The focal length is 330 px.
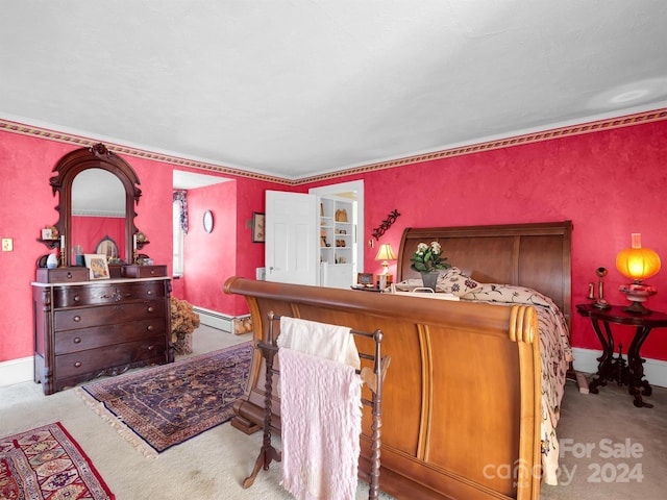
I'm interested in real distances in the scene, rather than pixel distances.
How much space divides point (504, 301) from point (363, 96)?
2249 mm

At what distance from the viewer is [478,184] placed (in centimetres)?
393

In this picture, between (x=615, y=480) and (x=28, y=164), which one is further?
(x=28, y=164)

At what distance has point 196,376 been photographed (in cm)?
329

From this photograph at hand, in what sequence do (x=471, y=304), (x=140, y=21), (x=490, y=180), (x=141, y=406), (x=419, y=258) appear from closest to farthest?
(x=471, y=304)
(x=140, y=21)
(x=141, y=406)
(x=419, y=258)
(x=490, y=180)

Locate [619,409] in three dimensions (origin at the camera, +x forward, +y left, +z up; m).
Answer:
(2.62, -2.29, -1.28)

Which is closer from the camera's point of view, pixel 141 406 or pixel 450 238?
pixel 141 406

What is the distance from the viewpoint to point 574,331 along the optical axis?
340 centimetres

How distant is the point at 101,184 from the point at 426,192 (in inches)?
154

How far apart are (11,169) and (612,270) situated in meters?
5.91

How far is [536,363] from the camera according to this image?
1230 mm

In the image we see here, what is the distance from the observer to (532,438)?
1261 millimetres

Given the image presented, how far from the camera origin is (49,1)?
1655 millimetres

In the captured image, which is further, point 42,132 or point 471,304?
point 42,132

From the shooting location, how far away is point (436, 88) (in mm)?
2611

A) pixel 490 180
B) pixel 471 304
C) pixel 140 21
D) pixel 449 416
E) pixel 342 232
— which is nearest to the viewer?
pixel 471 304

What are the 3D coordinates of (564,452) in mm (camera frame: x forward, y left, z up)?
(2100, -1478, -1298)

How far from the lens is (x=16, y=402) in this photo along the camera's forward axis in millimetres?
2770

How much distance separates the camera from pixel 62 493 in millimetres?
1708

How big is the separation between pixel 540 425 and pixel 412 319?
0.61m

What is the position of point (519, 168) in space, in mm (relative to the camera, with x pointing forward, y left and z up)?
(3658, -2075, 913)

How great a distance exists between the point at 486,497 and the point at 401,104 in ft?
9.16

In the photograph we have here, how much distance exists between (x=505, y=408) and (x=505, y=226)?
9.13ft
